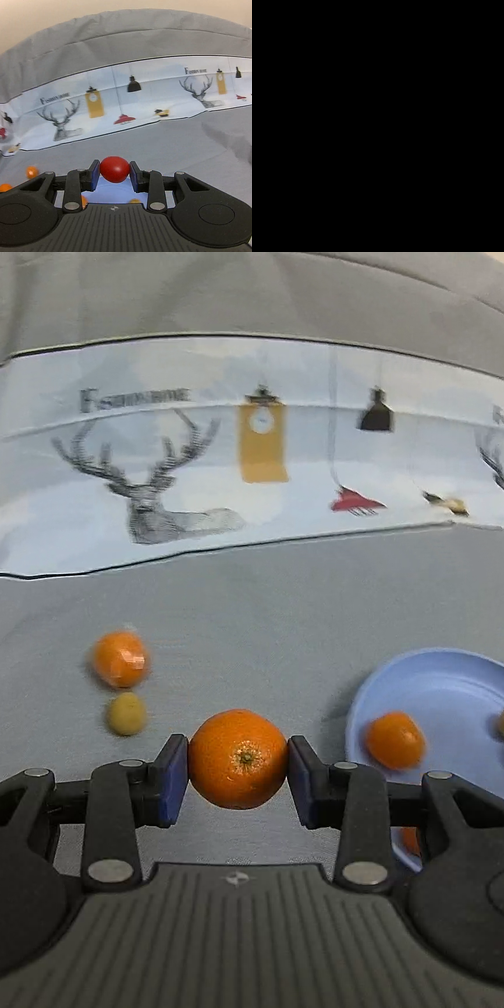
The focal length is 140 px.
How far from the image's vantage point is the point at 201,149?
35.8 cm

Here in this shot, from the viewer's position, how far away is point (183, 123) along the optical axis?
18.11 inches

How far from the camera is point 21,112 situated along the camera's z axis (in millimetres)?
515

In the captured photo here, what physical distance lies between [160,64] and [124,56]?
147 millimetres

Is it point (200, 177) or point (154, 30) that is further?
point (154, 30)

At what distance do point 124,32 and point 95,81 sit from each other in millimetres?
233

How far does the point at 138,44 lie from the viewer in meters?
0.512

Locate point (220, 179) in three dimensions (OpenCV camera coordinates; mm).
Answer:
(223, 122, 268)

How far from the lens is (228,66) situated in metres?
0.575

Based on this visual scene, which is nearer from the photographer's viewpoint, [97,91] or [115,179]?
[115,179]

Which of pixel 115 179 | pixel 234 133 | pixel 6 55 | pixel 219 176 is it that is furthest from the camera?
pixel 6 55

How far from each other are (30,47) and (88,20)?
0.268m

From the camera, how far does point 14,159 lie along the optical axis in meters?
0.398

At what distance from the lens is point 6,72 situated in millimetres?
454

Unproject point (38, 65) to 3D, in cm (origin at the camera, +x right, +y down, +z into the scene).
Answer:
(-35.2, -25.1, 47.4)

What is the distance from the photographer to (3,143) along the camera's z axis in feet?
1.430

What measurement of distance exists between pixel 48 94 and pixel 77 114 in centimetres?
14.9

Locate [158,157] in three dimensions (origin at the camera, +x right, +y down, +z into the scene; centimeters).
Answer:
(8.6, 8.1, 36.5)

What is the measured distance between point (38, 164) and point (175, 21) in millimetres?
789

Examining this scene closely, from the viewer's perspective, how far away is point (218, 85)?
0.592 meters

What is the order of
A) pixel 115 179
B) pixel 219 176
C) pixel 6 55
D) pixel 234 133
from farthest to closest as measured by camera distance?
pixel 6 55
pixel 234 133
pixel 219 176
pixel 115 179

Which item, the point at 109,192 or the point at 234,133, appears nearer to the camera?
the point at 109,192

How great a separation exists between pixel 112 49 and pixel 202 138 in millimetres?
450
